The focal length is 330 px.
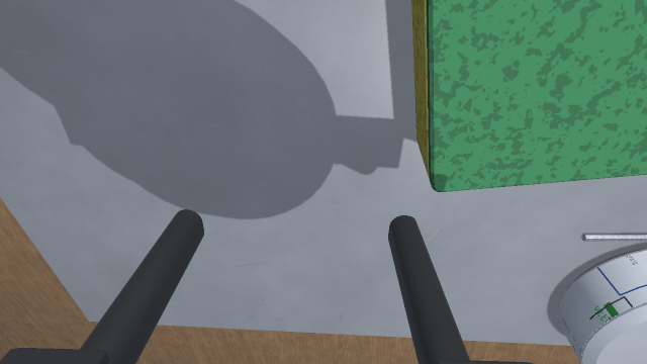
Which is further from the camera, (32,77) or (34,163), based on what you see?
(34,163)

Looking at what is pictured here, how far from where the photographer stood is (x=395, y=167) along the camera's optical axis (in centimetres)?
15.8

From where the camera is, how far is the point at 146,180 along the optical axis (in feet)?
0.585

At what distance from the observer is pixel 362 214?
0.574ft

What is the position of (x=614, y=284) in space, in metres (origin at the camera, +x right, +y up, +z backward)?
(0.141, -0.050, -0.160)

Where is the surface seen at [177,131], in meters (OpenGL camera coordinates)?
(-0.071, 0.024, -0.160)

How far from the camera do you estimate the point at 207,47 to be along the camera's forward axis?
137 millimetres

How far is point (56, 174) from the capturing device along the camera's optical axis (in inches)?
7.19

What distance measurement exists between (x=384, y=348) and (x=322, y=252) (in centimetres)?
163.7

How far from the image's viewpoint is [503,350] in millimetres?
1516

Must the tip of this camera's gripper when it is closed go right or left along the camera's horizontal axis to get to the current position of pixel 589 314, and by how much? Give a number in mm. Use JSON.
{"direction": "right", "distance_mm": 143}

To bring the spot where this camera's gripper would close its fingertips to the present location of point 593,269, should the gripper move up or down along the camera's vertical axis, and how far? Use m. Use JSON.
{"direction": "down", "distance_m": 0.029}

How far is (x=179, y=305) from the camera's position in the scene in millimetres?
235

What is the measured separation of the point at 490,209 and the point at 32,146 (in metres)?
0.240

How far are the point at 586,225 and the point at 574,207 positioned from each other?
0.56 inches

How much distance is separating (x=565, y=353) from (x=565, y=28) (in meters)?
1.913

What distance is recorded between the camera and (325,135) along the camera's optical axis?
153 millimetres

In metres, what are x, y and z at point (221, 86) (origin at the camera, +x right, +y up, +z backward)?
(-0.045, 0.042, -0.146)

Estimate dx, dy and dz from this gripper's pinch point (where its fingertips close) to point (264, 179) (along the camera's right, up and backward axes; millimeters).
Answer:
(-21, 18, -51)

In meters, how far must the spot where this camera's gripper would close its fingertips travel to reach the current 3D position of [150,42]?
0.100

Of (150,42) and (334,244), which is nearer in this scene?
(150,42)

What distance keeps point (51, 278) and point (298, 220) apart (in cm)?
197.1

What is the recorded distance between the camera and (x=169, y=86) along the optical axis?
0.148m

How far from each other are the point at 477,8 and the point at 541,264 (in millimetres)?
153
